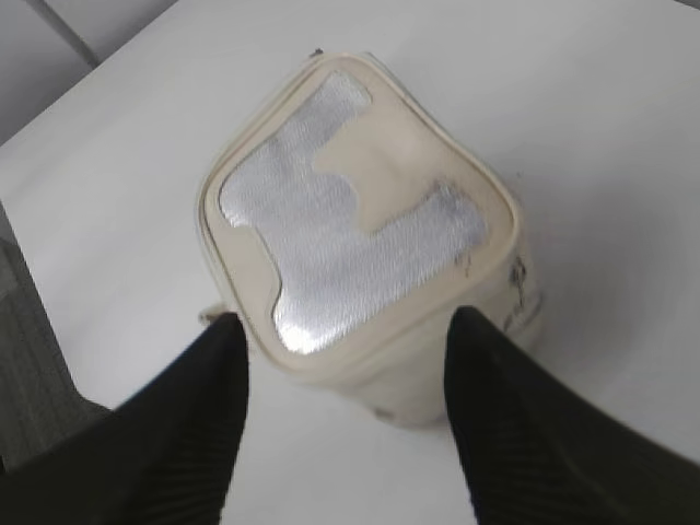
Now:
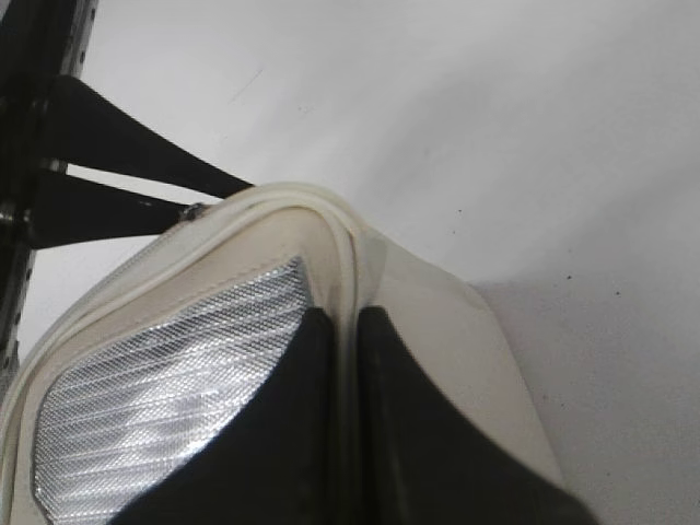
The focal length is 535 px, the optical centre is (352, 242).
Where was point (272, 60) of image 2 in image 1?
[223, 112]
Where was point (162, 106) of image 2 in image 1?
[139, 147]
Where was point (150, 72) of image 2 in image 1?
[124, 129]
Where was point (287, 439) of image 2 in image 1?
on the gripper
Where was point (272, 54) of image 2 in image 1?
[223, 108]
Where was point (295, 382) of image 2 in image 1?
on the gripper
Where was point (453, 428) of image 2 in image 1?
on the gripper
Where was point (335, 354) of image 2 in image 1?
on the gripper
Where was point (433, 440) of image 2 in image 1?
on the gripper
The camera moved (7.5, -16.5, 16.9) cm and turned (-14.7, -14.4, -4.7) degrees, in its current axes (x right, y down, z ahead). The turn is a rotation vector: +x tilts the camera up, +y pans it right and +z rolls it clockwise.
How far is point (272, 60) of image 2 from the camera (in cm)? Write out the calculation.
Same point in image 1: (223, 112)
Lens distortion: small
Without the rotation = (223, 112) rotated by (14.7, 14.4, 4.7) degrees = (372, -47)
Parallax in y = -47 − 60 = -107 px
Pixels from centre = -47 − 242 = -289 px
Depth = (focal length × move down − pixels from centre × move ahead) / parallax = (535 × (-16.5) − (-289) × 16.9) / (-107) = (-8827.5 − (-4884.1)) / (-107) = -3943.4 / (-107) = 36.9 cm
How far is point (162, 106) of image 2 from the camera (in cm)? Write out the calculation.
Same point in image 1: (139, 147)
Lens distortion: small
Without the rotation = (139, 147) rotated by (14.7, 14.4, 4.7) degrees = (287, -6)
Parallax in x = 287 − 162 = 125 px
Pixels from centre = 287 − 352 = -65 px
Depth = (focal length × move right − pixels from centre × move ahead) / parallax = (535 × 7.5 − (-65) × 16.9) / 125 = (4012.5 − (-1098.5)) / 125 = 5111 / 125 = 40.9 cm
